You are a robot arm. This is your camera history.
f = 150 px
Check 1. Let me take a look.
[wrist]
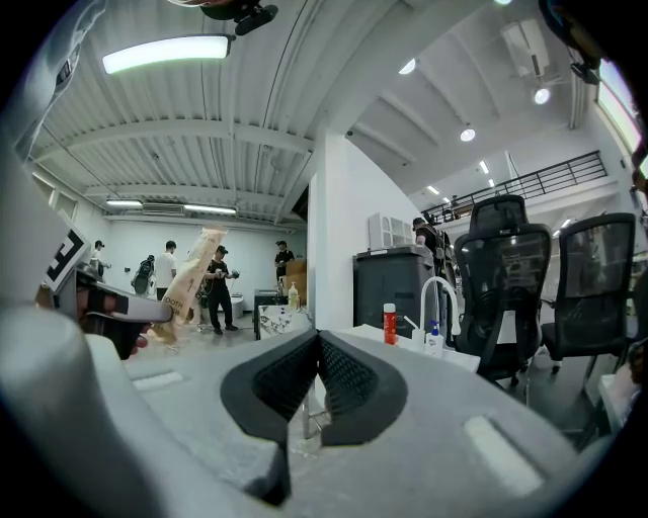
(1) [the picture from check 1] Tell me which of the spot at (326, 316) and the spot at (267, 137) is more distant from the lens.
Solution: spot at (267, 137)
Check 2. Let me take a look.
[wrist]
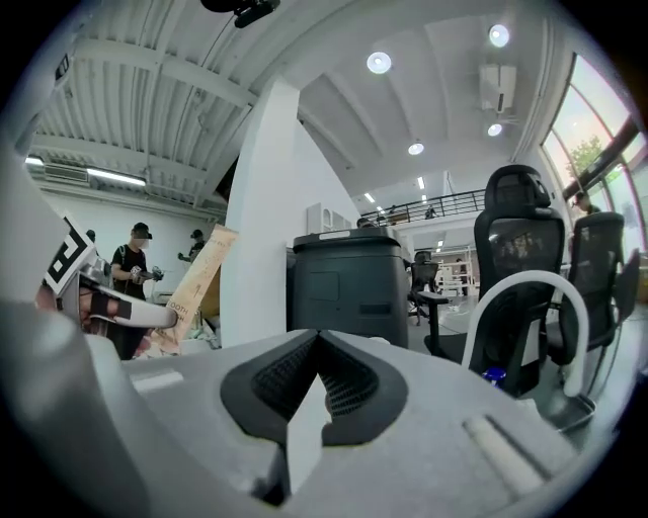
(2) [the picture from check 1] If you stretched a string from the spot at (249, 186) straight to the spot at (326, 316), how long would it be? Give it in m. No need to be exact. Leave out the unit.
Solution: 2.9
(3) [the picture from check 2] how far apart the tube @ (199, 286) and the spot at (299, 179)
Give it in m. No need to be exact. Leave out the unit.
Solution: 2.4
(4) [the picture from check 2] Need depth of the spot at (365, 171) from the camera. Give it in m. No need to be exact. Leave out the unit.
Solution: 5.7
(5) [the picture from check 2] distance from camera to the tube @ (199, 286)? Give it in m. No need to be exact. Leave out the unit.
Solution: 0.2
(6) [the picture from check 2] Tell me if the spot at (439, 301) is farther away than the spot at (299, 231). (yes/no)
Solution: no
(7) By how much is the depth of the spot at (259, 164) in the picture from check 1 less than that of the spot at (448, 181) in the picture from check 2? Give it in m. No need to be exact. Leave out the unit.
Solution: 2.3
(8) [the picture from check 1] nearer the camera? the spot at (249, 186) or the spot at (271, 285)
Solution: spot at (249, 186)
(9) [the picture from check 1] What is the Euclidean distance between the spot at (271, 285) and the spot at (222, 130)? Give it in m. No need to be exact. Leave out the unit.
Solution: 3.7
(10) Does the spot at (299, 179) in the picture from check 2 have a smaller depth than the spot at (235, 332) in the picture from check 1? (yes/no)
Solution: yes
